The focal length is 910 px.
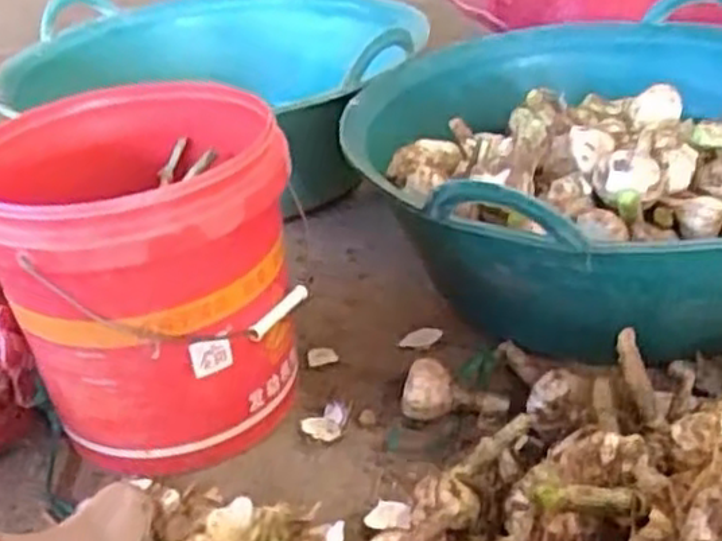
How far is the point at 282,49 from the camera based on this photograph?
4.664ft

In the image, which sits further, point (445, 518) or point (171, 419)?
point (171, 419)

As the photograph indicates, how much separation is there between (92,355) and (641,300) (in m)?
0.444

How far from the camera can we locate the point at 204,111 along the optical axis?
2.737 feet

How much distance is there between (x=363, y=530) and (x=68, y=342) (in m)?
0.269

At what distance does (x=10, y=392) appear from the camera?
31.33 inches

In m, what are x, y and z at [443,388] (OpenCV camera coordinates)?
(0.070, 0.100, 0.765)

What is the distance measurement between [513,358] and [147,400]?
34.0 cm

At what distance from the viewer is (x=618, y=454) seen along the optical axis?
561mm

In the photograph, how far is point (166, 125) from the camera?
0.853 metres

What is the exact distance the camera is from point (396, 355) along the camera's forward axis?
2.881ft

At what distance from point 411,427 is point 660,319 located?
0.233 meters

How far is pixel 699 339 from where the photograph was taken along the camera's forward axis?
805 millimetres

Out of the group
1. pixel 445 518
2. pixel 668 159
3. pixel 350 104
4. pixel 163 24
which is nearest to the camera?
pixel 445 518

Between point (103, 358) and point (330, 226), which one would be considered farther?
point (330, 226)

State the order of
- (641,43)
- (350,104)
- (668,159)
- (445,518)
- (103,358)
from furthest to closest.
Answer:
1. (641,43)
2. (350,104)
3. (668,159)
4. (103,358)
5. (445,518)

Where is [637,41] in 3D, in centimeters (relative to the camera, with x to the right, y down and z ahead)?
(33.6, -27.8, 111.0)

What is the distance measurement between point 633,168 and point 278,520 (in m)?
0.409

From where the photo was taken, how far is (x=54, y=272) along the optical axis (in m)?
0.635

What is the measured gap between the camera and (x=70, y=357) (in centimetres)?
70.2

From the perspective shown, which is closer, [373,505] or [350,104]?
[373,505]

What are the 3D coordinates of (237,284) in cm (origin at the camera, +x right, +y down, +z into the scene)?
(-9.5, 1.1, 69.7)

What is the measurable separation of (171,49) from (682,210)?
3.065 ft
